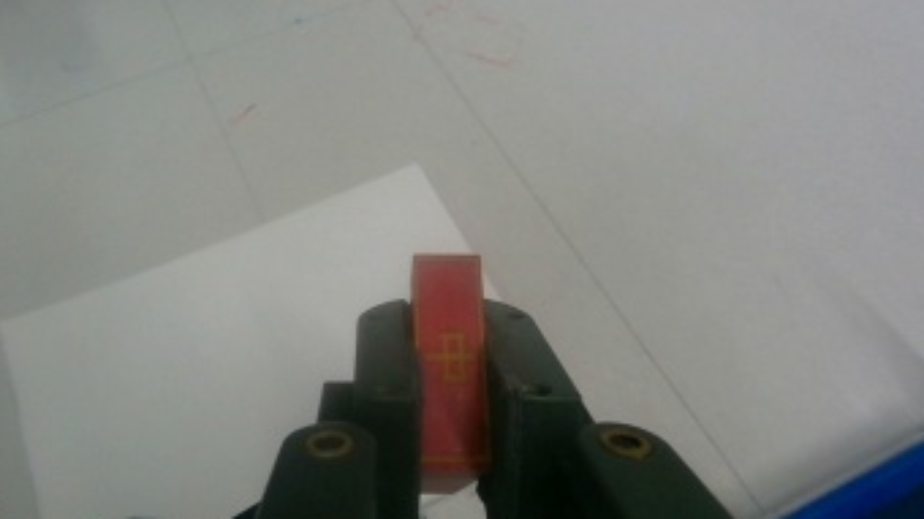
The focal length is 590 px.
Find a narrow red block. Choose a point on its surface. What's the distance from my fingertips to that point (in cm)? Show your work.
Where the fingertips would meet: at (434, 351), depth ≈ 11.2 cm
Narrow red block: at (452, 357), depth ≈ 9.1 cm
Forward = object depth - fingertip depth = 9.1 - 11.2 = -2.1 cm
Right of the fingertips ≈ 0.1 cm
Down from the fingertips ≈ 0.0 cm
Distance = √(forward² + right² + down²) = √((-2.1)² + 0.1² + 0.0²) = 2.1 cm
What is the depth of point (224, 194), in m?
0.217
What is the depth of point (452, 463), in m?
0.086
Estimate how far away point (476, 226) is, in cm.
20.6
